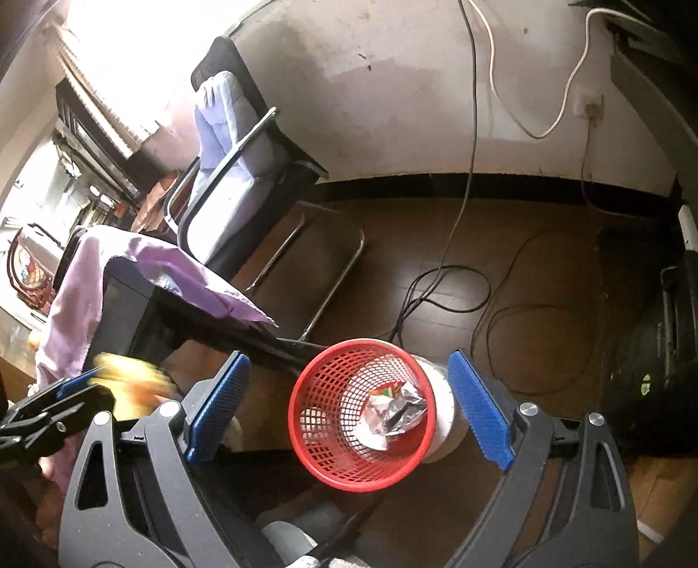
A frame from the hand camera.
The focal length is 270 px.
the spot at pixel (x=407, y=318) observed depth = 79 cm
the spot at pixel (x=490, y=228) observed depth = 80 cm
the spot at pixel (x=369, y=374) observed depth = 40 cm
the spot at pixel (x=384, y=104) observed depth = 68 cm
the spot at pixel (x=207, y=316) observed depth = 35 cm
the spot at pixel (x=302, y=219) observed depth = 126 cm
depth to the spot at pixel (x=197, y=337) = 36 cm
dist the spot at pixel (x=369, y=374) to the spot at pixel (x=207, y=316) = 26 cm
